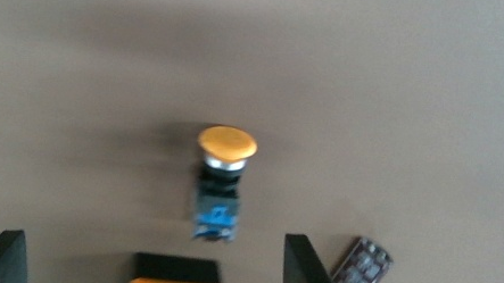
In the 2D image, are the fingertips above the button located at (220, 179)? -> no
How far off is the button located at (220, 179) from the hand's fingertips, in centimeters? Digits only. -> 15
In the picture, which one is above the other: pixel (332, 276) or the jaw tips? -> the jaw tips
